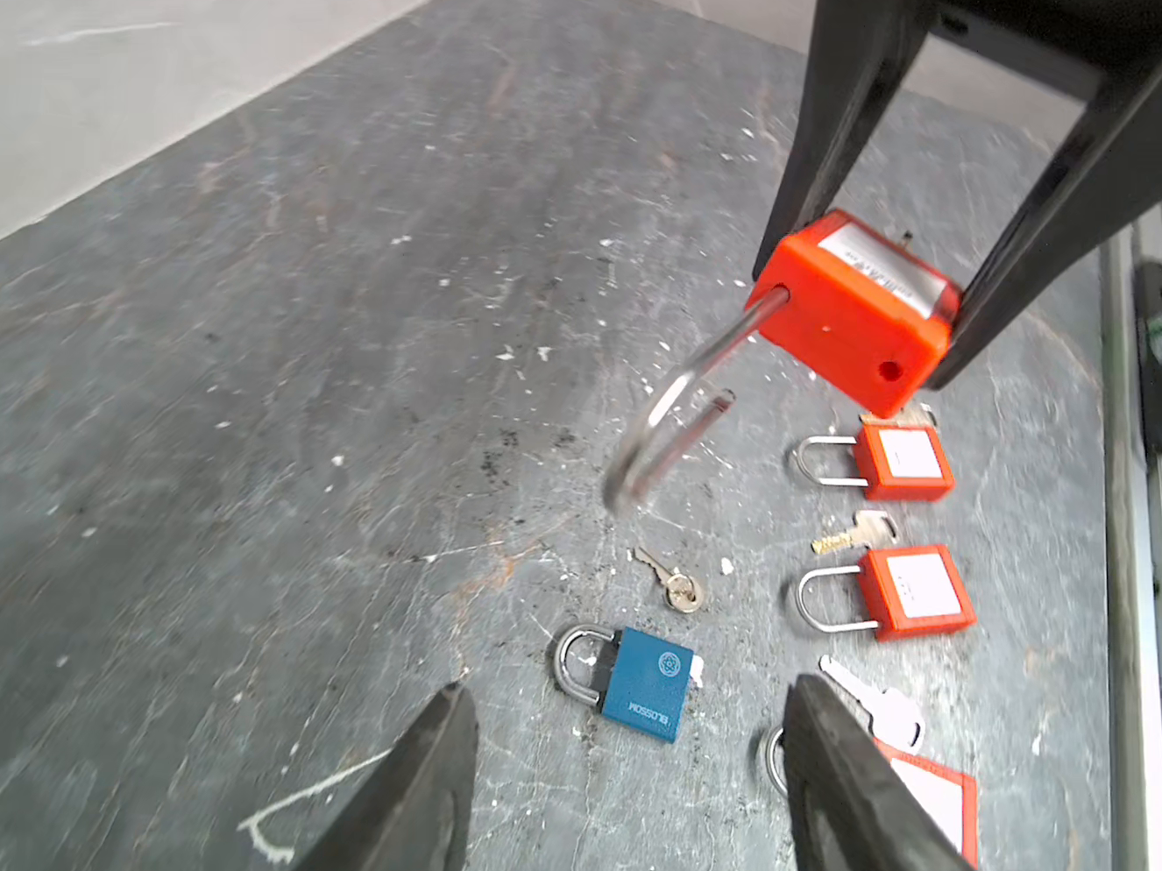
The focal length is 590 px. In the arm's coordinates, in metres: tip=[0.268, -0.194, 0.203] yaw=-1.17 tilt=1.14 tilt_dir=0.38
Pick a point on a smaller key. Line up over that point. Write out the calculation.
Smaller key: pixel (875, 533)
Where the gripper would land: (603, 830)
Error right in the picture ≈ 0.150 m
Error up in the picture ≈ 0.129 m
Picture right, in the arm's axes = (cos(yaw), sin(yaw)) = (cos(-1.17), sin(-1.17)) = (0.390, -0.921)
Picture up, in the arm's axes = (-sin(yaw), cos(yaw)) = (0.921, 0.390)
Move = error right × picture right + error up × picture up = 0.150 × (0.390, -0.921) + 0.129 × (0.921, 0.390) = (0.177, -0.088) m
Target = tip + move = (0.268, -0.194) + (0.177, -0.088) = (0.445, -0.282) m
Length of the move = √(0.177² + (-0.088)²) = 0.198 m
Lined up before the move (within 0.02 m)? 0.198 ≥ 0.02, so no
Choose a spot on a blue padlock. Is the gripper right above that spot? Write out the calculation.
Blue padlock: pixel (641, 701)
Where the gripper would land: (603, 830)
Error right in the picture ≈ 0.015 m
Error up in the picture ≈ 0.043 m
Picture right, in the arm's axes = (cos(yaw), sin(yaw)) = (cos(-1.17), sin(-1.17)) = (0.390, -0.921)
Picture up, in the arm's axes = (-sin(yaw), cos(yaw)) = (0.921, 0.390)
Move = error right × picture right + error up × picture up = 0.015 × (0.390, -0.921) + 0.043 × (0.921, 0.390) = (0.045, 0.003) m
Target = tip + move = (0.268, -0.194) + (0.045, 0.003) = (0.313, -0.191) m
Length of the move = √(0.045² + 0.003²) = 0.045 m
Lined up (within 0.02 m)? 0.045 ≥ 0.02, so no
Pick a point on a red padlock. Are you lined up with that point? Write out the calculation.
Red padlock: pixel (916, 598)
Where the gripper would land: (603, 830)
Error right in the picture ≈ 0.153 m
Error up in the picture ≈ 0.086 m
Picture right, in the arm's axes = (cos(yaw), sin(yaw)) = (cos(-1.17), sin(-1.17)) = (0.390, -0.921)
Picture up, in the arm's axes = (-sin(yaw), cos(yaw)) = (0.921, 0.390)
Move = error right × picture right + error up × picture up = 0.153 × (0.390, -0.921) + 0.086 × (0.921, 0.390) = (0.139, -0.107) m
Target = tip + move = (0.268, -0.194) + (0.139, -0.107) = (0.407, -0.301) m
Length of the move = √(0.139² + (-0.107)²) = 0.175 m
Lined up (within 0.02 m)? 0.175 ≥ 0.02, so no
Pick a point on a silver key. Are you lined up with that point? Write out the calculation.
Silver key: pixel (898, 723)
Where the gripper would land: (603, 830)
Error right in the picture ≈ 0.138 m
Error up in the picture ≈ 0.038 m
Picture right, in the arm's axes = (cos(yaw), sin(yaw)) = (cos(-1.17), sin(-1.17)) = (0.390, -0.921)
Picture up, in the arm's axes = (-sin(yaw), cos(yaw)) = (0.921, 0.390)
Move = error right × picture right + error up × picture up = 0.138 × (0.390, -0.921) + 0.038 × (0.921, 0.390) = (0.089, -0.112) m
Target = tip + move = (0.268, -0.194) + (0.089, -0.112) = (0.357, -0.306) m
Length of the move = √(0.089² + (-0.112)²) = 0.143 m
Lined up (within 0.02 m)? 0.143 ≥ 0.02, so no
